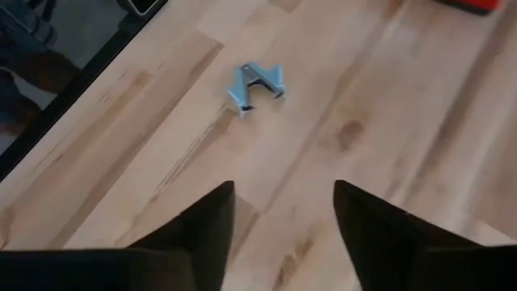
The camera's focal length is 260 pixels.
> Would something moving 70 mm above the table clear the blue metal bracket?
Yes.
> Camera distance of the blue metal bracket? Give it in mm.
Looks like 250 mm.
